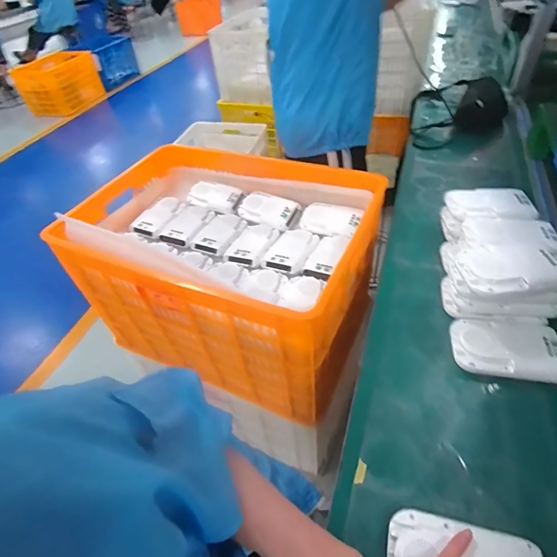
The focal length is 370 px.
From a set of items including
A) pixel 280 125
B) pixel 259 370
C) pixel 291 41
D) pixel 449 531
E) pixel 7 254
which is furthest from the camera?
pixel 7 254

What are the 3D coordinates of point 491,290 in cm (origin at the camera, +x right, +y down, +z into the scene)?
(30.9, 1.7, 53.8)

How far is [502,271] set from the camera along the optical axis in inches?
21.71

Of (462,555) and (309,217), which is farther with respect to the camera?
(309,217)

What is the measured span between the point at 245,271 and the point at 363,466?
47.4 cm

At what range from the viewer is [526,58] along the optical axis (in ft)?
3.850

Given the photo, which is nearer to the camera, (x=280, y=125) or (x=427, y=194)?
(x=427, y=194)

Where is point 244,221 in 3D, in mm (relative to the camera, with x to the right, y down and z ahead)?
(-90, -149, 977)

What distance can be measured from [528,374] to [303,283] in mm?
406

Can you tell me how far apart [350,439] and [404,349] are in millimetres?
162

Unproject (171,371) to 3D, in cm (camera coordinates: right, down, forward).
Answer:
(-12.8, 11.1, 44.6)

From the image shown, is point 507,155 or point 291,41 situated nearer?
point 291,41

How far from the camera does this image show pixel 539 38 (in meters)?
1.122

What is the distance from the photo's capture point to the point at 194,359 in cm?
93.9

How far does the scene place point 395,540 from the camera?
401mm

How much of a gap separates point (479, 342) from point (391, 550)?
12.58 inches

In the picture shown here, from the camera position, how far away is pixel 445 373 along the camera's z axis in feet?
1.832

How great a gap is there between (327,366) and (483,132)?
84.4 centimetres

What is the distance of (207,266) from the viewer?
85.6cm

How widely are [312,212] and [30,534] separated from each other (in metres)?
0.817

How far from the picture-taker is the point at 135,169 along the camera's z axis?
970 millimetres

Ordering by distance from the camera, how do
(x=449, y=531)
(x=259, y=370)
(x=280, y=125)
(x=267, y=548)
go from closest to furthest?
(x=267, y=548) → (x=449, y=531) → (x=259, y=370) → (x=280, y=125)

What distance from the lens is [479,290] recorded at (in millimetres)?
547
